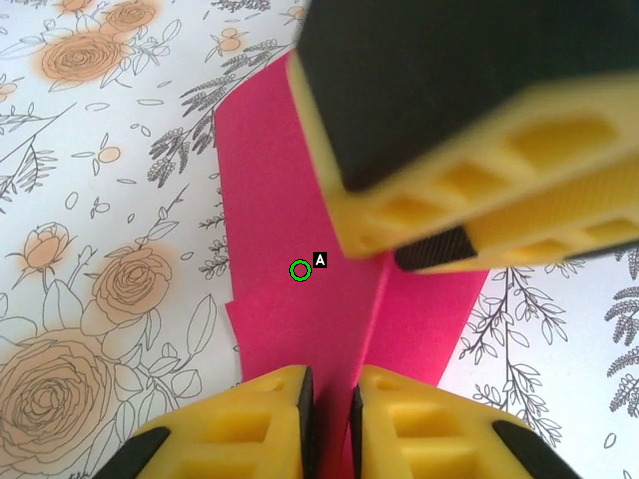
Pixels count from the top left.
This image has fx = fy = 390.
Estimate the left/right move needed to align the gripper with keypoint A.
0.9 cm left.
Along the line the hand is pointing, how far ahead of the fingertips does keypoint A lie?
Approx. 3.6 cm.
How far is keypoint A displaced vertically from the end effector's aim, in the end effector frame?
1.0 cm up.
